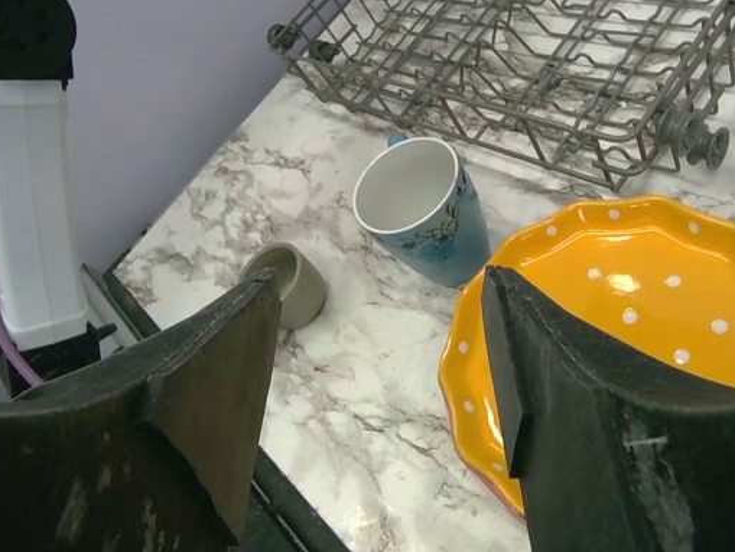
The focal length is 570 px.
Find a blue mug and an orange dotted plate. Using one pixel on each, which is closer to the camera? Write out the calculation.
Blue mug: pixel (416, 198), depth ≈ 44.4 cm
Orange dotted plate: pixel (666, 276), depth ≈ 32.7 cm
Depths: 32.7 < 44.4
Answer: orange dotted plate
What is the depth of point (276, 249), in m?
0.497
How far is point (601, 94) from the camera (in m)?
0.490
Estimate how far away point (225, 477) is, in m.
0.104
